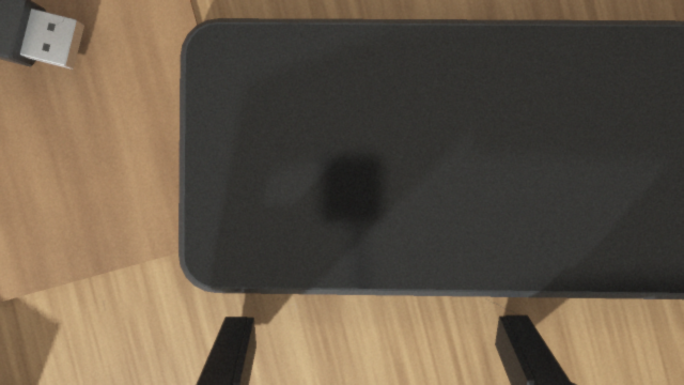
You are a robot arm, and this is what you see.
The gripper should point straight at the phone. How far must it move in each in-plane direction (mm)?
right by 14 millimeters; up by 43 millimeters
In the eye-in-hand camera, how far vertically is the surface at (372, 54) from the gripper's approach line (mm)?
up by 66 millimeters
Is the closest approach of the TCP's axis to the surface at (80, 309) within 50 millimeters?
no
Could you tell me how far to the left or right the plug is from the fingers (mm)?
left by 85 millimeters
Compute the depth of the phone in camera coordinates. (Unit: mm)
135 millimeters
What's the straight-line gap from fingertip to the surface at (2, 125) (mm)?
113 millimeters
